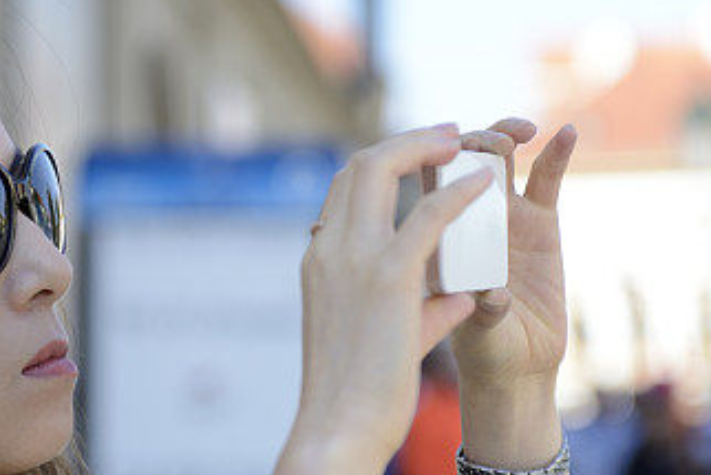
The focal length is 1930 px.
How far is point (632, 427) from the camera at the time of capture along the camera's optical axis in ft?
38.3

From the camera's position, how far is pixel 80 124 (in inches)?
530

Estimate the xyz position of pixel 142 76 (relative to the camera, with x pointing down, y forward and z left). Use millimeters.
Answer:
(-1352, 16375, 1791)

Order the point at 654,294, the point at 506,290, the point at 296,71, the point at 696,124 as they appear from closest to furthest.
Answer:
the point at 506,290 → the point at 296,71 → the point at 654,294 → the point at 696,124

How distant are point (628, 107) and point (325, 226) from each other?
7833 cm

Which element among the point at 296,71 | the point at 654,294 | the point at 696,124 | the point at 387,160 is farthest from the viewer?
the point at 696,124

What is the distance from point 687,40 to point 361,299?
79866mm

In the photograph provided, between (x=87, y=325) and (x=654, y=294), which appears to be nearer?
(x=87, y=325)

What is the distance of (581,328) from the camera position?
262 centimetres

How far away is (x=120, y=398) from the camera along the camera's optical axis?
864cm

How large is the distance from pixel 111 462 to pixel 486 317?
7.26m

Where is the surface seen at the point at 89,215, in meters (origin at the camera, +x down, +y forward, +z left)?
(-0.10, 8.57, 1.17)

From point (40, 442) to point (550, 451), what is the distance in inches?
17.4

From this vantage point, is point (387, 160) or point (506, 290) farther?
point (506, 290)

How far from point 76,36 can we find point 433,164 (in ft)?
41.0

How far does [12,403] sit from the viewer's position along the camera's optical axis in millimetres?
1557

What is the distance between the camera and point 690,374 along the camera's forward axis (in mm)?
38482

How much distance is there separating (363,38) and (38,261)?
2221cm

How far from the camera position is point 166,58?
17326 millimetres

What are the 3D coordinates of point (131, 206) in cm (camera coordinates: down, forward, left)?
(-14, 857, 99)

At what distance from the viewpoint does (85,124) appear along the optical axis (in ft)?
45.0

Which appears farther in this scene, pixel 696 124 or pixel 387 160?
pixel 696 124

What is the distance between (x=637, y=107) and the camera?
7849cm
